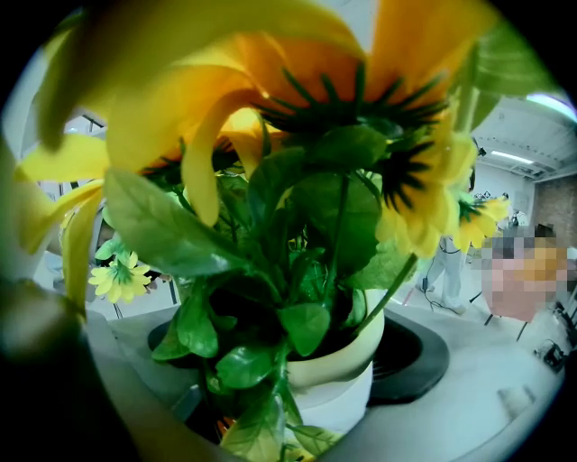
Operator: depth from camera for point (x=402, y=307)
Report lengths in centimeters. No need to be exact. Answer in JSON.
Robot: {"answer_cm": 91}
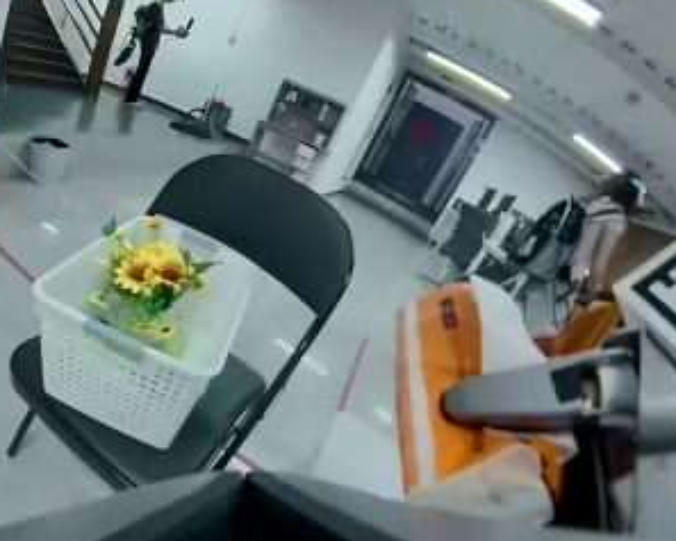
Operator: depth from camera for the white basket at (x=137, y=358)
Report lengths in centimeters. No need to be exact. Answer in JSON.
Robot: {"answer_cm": 33}
